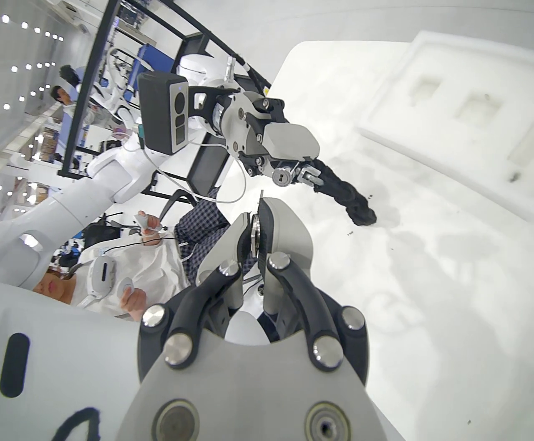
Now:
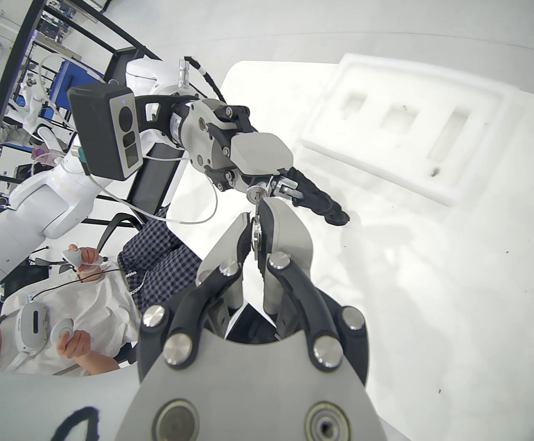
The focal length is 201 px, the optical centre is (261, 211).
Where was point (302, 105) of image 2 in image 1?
[363, 89]
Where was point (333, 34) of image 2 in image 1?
[411, 9]
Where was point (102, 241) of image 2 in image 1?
[163, 211]
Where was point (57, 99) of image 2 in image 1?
[134, 83]
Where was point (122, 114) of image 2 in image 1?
[177, 98]
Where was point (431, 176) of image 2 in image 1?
[510, 181]
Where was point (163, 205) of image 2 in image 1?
[216, 186]
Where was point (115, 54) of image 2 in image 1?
[184, 39]
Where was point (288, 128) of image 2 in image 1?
[345, 115]
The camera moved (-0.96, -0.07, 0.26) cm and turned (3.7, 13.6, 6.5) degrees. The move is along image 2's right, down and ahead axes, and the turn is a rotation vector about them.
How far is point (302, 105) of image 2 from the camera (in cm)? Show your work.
In image 1: (363, 89)
Lens distortion: too large to triangulate
Estimated depth ≈ 48.6 cm
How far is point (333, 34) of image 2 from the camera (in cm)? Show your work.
In image 1: (411, 9)
Lens distortion: too large to triangulate
Estimated depth ≈ 113.8 cm
